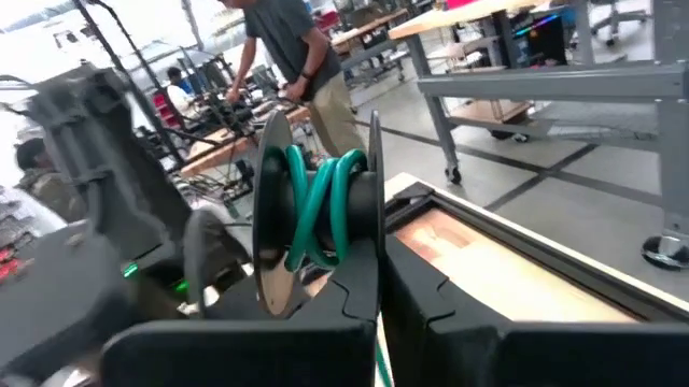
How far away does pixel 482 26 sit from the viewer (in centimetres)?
200.1

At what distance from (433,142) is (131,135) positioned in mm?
2849

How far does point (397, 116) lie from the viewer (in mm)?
4141

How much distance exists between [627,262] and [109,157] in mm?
1602

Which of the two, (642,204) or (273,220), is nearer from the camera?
(273,220)

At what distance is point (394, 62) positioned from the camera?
19.591ft

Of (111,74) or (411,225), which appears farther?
(411,225)

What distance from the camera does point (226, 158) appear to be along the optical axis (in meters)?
1.986

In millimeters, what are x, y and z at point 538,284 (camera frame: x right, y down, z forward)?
(225, 108, 398)

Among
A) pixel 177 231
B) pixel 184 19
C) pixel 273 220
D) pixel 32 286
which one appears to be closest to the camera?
pixel 273 220

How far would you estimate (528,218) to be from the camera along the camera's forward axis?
1697 millimetres

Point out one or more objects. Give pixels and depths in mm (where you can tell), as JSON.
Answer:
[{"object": "small spool", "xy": [313, 210], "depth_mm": 109}, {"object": "person", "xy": [291, 54]}]

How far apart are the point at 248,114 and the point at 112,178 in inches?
71.32

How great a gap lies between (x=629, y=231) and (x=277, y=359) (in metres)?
1.779

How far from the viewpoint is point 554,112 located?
1473 mm

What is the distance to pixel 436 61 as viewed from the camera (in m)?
1.956

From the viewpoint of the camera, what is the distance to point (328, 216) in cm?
11.2

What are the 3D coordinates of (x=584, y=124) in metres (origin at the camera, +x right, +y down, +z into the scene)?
(0.902, -0.249, 1.293)
